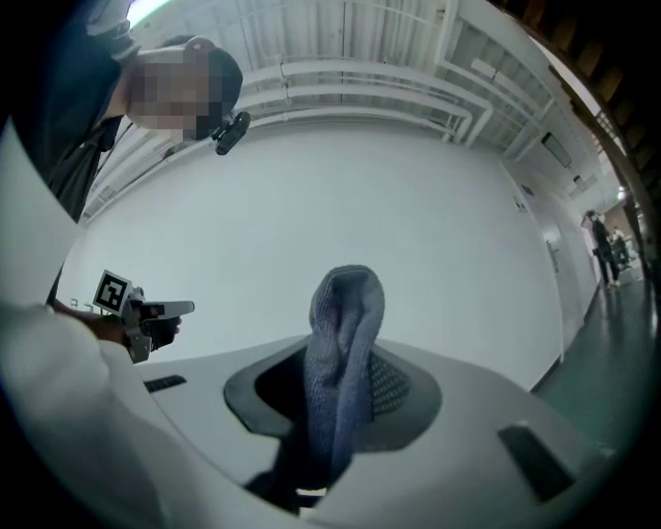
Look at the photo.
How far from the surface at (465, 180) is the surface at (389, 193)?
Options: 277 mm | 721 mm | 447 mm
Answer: 721 mm
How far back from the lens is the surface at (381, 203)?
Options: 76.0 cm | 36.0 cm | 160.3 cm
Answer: 76.0 cm
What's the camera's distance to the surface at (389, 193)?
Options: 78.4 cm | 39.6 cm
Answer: 78.4 cm
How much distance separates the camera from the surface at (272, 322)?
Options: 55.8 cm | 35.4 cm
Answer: 55.8 cm
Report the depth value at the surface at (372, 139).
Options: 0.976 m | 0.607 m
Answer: 0.976 m
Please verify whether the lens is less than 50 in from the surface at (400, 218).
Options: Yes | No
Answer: Yes
